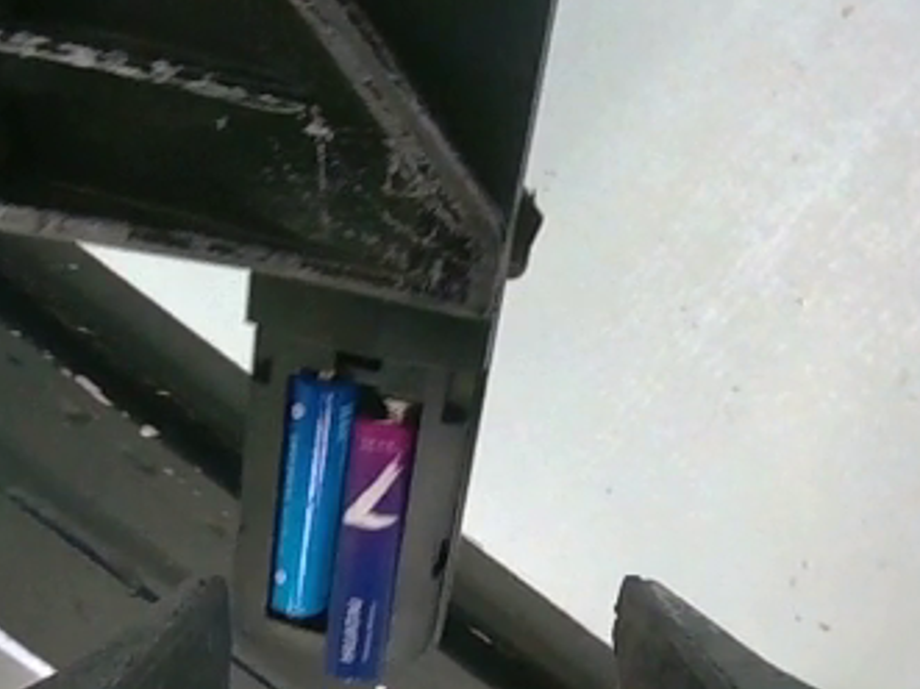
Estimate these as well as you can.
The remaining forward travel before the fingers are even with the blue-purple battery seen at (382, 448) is 3.0 centimetres.
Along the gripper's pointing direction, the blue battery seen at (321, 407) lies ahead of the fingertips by 3.5 centimetres.
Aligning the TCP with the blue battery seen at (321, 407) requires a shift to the left.
